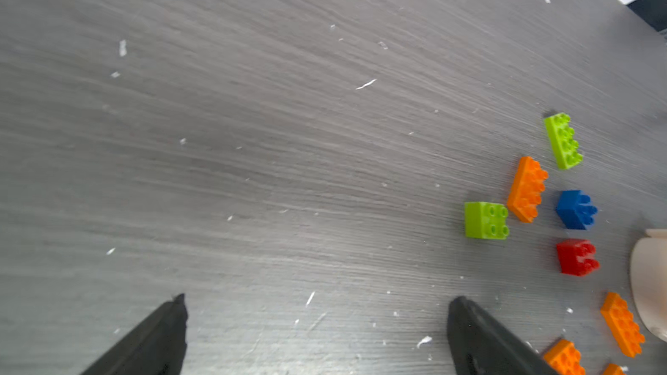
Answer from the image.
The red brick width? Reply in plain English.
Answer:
Something like 1.6 inches.
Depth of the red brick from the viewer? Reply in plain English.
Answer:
12.3 inches, roughly.
